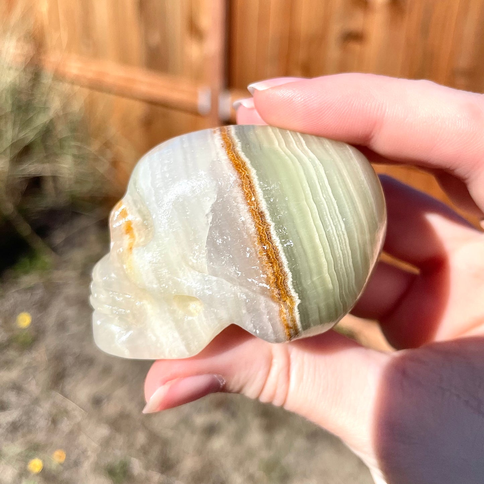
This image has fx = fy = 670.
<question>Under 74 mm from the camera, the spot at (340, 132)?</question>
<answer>no</answer>
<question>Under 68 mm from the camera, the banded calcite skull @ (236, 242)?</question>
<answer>no</answer>
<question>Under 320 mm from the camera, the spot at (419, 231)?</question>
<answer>yes</answer>
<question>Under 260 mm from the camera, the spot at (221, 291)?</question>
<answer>yes</answer>
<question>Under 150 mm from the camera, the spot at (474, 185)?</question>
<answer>no</answer>
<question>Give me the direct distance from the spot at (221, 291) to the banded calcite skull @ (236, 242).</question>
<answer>about 12 mm</answer>
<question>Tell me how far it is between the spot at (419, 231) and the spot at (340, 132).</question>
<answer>about 54 mm</answer>
